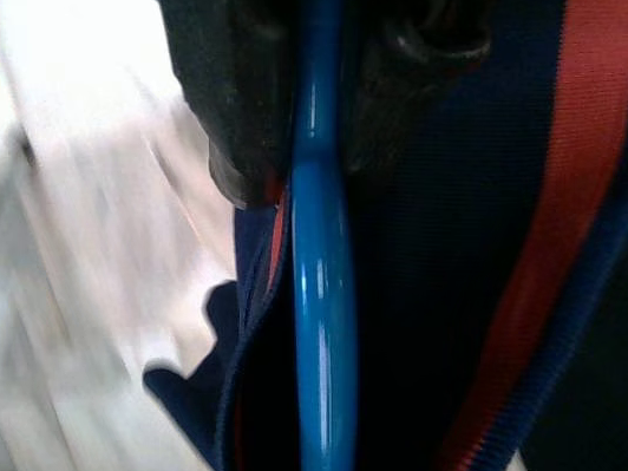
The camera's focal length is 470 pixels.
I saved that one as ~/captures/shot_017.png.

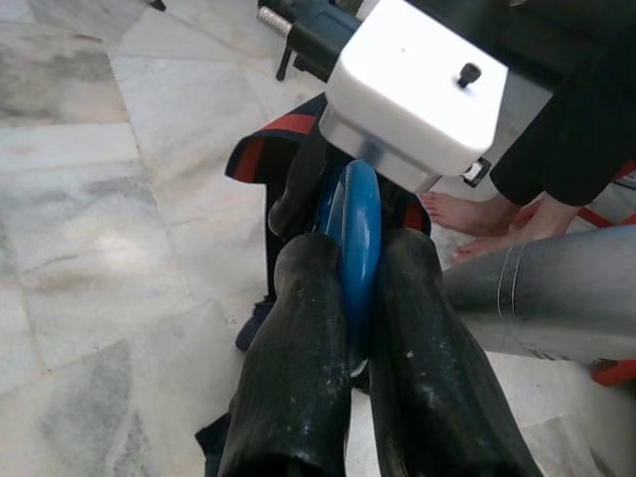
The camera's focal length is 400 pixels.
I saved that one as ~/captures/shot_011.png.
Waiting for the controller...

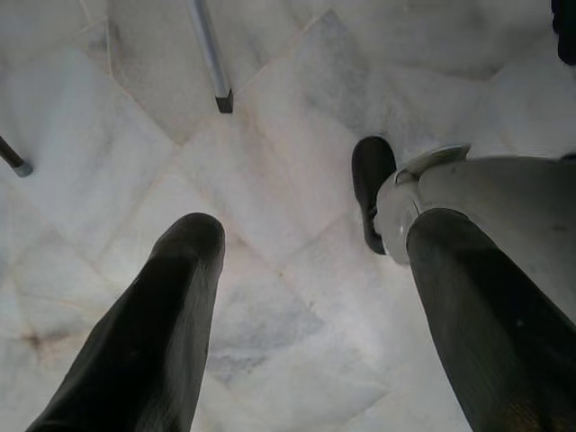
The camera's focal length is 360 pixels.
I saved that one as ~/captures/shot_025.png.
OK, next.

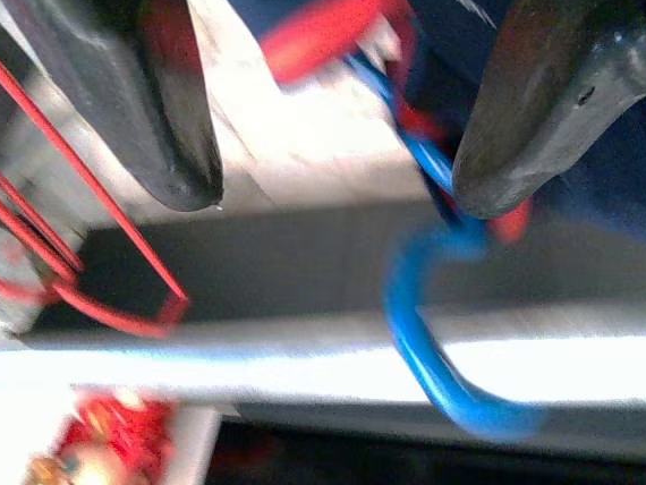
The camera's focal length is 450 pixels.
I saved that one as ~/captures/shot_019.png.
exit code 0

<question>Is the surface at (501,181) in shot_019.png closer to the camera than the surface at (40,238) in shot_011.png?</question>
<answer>Yes.</answer>
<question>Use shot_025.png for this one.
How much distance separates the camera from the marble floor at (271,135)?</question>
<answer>58.3cm.</answer>
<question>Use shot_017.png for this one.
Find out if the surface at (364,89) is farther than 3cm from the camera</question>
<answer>Yes.</answer>
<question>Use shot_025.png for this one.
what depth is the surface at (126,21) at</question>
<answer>56.4cm.</answer>
